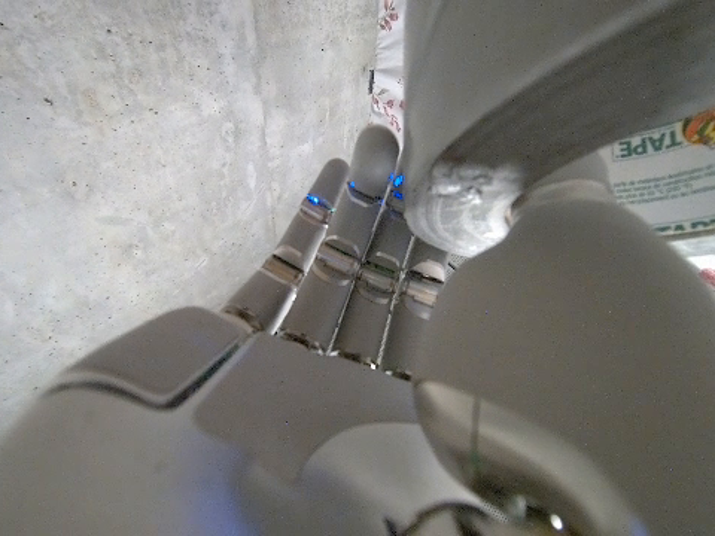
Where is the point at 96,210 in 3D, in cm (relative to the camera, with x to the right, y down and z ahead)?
(-49.0, -9.9, 64.0)

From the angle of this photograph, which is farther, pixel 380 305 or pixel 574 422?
pixel 380 305

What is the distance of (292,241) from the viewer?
120 mm

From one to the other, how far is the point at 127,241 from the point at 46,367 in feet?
1.08

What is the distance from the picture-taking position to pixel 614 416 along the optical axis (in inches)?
1.67

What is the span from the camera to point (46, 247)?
617mm

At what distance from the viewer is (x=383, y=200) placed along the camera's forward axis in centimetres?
12.5

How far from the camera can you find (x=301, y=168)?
97.9 cm

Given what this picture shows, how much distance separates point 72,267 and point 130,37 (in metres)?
0.41

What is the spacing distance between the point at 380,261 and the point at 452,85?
0.208ft

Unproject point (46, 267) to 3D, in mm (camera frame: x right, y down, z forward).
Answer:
(-578, 0, 635)

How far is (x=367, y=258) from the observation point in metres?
0.12

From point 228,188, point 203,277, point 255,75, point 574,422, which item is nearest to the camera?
point 574,422

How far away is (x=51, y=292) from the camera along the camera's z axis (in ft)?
2.19

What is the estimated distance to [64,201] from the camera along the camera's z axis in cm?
59.4

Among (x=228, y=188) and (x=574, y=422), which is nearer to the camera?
(x=574, y=422)

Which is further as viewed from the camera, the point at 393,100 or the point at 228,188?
the point at 228,188

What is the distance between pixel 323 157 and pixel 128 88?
531mm

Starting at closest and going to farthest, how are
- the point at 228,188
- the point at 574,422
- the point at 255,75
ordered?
the point at 574,422
the point at 255,75
the point at 228,188

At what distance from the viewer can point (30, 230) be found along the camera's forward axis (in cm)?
58.2

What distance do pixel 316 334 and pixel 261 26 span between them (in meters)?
0.74

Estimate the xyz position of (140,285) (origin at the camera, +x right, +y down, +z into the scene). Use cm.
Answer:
(-51.8, 3.9, 80.8)

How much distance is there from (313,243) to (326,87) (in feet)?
2.83
